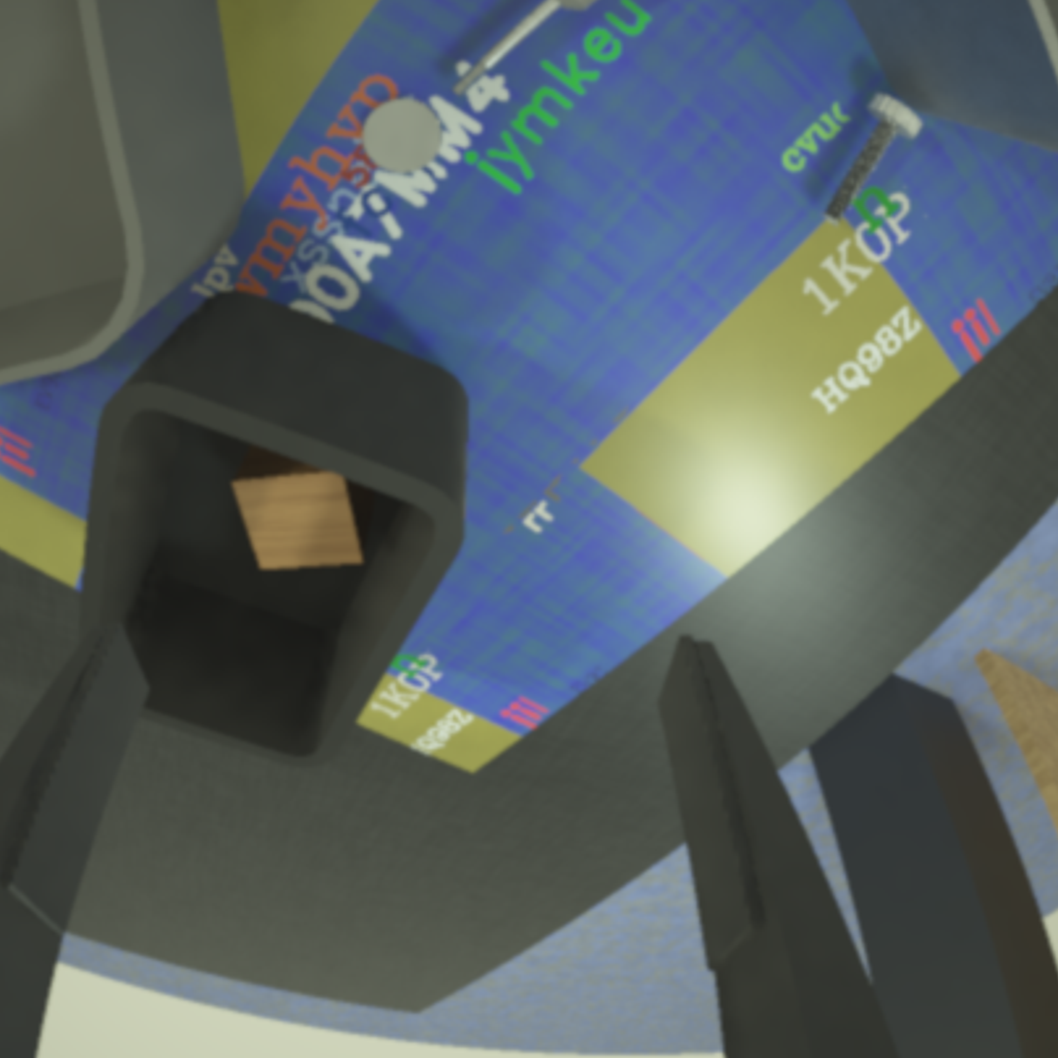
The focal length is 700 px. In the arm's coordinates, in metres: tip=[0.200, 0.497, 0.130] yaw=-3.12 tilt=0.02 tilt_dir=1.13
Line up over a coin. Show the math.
Coin: at (401, 134)
Spot straight below the gripper: (437, 337)
Offset right in the picture ~ -0.009 m
Offset up in the picture ~ 0.058 m
Picture right, in the arm's axes = (cos(yaw), sin(yaw)) = (cos(-3.12), sin(-3.12)) = (-1.000, -0.022)
Picture up, in the arm's axes = (-sin(yaw), cos(yaw)) = (0.022, -1.000)
Move = offset right * picture right + offset up * picture up = -0.009 * (-1.000, -0.022) + 0.058 * (0.022, -1.000) = (0.010, -0.058) m
New position = tip + move = (0.200, 0.497) + (0.010, -0.058) = (0.210, 0.439) m
Distance to move = sqrt(0.010**2 + (-0.058)**2) = 0.059 m
Lined up before moving (within 0.02 m)? 0.059 >= 0.02, so no
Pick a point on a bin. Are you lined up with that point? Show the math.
Bin: at (202, 572)
Spot straight below the gripper: (437, 337)
Offset right in the picture ~ -0.087 m
Offset up in the picture ~ -0.087 m
Picture right, in the arm's axes = (cos(yaw), sin(yaw)) = (cos(-3.12), sin(-3.12)) = (-1.000, -0.022)
Picture up, in the arm's axes = (-sin(yaw), cos(yaw)) = (0.022, -1.000)
Move = offset right * picture right + offset up * picture up = -0.087 * (-1.000, -0.022) + (-0.087) * (0.022, -1.000) = (0.085, 0.089) m
New position = tip + move = (0.200, 0.497) + (0.085, 0.089) = (0.285, 0.586) m
Distance to move = sqrt(0.085**2 + 0.089**2) = 0.123 m
Lined up (within 0.02 m)? 0.123 >= 0.02, so no
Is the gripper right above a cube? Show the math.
Cube: at (302, 511)
Spot straight below the gripper: (437, 337)
Offset right in the picture ~ -0.036 m
Offset up in the picture ~ -0.037 m
Picture right, in the arm's axes = (cos(yaw), sin(yaw)) = (cos(-3.12), sin(-3.12)) = (-1.000, -0.022)
Picture up, in the arm's axes = (-sin(yaw), cos(yaw)) = (0.022, -1.000)
Move = offset right * picture right + offset up * picture up = -0.036 * (-1.000, -0.022) + (-0.037) * (0.022, -1.000) = (0.035, 0.038) m
New position = tip + move = (0.200, 0.497) + (0.035, 0.038) = (0.235, 0.535) m
Distance to move = sqrt(0.035**2 + 0.038**2) = 0.052 m
Lined up (within 0.02 m)? 0.052 >= 0.02, so no
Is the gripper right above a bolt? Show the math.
Bolt: at (870, 150)
Spot straight below the gripper: (437, 337)
Offset right in the picture ~ 0.113 m
Offset up in the picture ~ 0.071 m
Picture right, in the arm's axes = (cos(yaw), sin(yaw)) = (cos(-3.12), sin(-3.12)) = (-1.000, -0.022)
Picture up, in the arm's axes = (-sin(yaw), cos(yaw)) = (0.022, -1.000)
Move = offset right * picture right + offset up * picture up = 0.113 * (-1.000, -0.022) + 0.071 * (0.022, -1.000) = (-0.111, -0.073) m
New position = tip + move = (0.200, 0.497) + (-0.111, -0.073) = (0.089, 0.424) m
Distance to move = sqrt((-0.111)**2 + (-0.073)**2) = 0.133 m
Lined up (within 0.02 m)? 0.133 >= 0.02, so no
